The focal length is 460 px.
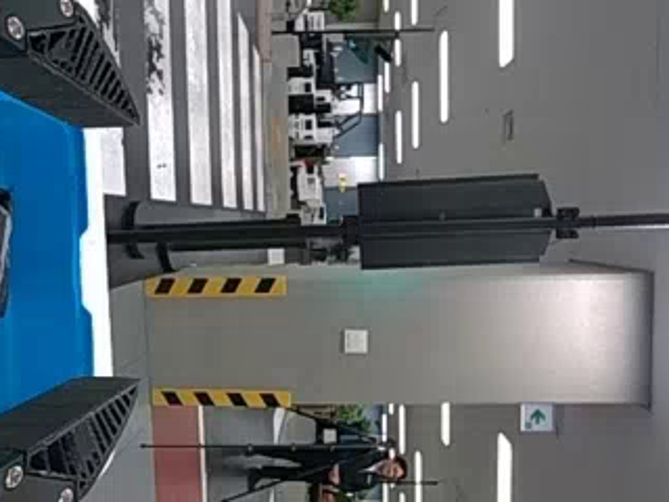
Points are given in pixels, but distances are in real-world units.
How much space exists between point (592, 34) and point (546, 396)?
7.696 feet

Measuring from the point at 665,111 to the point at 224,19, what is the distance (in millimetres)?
3800

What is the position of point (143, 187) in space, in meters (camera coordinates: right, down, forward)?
(-1.096, -0.365, 2.522)

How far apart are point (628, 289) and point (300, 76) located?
7.998 metres

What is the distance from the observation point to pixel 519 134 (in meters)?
4.233

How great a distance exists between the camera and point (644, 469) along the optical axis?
2534 millimetres

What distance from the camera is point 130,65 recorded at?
92.46 inches

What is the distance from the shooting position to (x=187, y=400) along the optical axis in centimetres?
250.9

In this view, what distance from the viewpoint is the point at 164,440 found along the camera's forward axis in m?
2.633

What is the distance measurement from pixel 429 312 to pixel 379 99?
324.42 inches

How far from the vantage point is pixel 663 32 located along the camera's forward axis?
2.433 meters

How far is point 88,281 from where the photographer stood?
58.0 centimetres

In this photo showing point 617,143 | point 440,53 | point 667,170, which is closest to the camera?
point 667,170

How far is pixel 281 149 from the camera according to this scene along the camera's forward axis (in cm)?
796.7

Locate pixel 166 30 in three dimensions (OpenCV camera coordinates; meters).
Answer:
(-1.101, -1.444, 2.875)

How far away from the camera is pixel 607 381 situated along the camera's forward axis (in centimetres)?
250.7

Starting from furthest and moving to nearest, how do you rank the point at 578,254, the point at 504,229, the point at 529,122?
the point at 529,122
the point at 578,254
the point at 504,229

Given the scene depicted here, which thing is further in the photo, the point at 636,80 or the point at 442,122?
the point at 442,122

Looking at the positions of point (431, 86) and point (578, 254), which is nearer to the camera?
point (578, 254)

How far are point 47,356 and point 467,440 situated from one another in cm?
605.3

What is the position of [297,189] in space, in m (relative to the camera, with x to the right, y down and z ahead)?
(-0.810, -1.339, 9.822)

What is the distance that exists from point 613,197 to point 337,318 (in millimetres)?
1832
